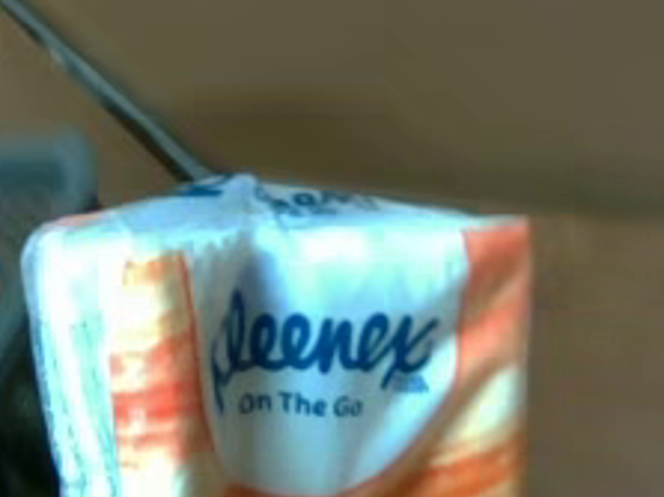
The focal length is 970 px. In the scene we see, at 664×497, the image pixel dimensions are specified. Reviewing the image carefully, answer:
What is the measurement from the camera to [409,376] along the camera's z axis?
0.316ft

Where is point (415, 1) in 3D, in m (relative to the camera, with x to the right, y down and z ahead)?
(0.048, -0.152, 0.613)

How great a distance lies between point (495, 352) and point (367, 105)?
647mm

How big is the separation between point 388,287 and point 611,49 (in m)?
0.514

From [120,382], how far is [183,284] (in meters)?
0.010

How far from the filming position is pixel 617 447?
0.576 m

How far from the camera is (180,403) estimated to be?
8.3 centimetres

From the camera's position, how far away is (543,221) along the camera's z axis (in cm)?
70.4

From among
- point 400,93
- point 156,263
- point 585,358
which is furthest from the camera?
point 400,93

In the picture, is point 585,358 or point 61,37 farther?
point 61,37

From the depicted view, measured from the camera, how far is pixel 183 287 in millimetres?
84

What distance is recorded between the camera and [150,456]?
8.1cm

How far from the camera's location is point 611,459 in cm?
57.2

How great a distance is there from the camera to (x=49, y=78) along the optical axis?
40.00 inches

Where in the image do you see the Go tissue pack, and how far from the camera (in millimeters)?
[329, 453], 94 millimeters

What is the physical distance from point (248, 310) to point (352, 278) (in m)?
0.010

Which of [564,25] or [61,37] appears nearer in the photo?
[564,25]

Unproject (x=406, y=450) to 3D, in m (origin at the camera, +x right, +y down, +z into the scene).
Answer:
(0.007, 0.020, 0.098)
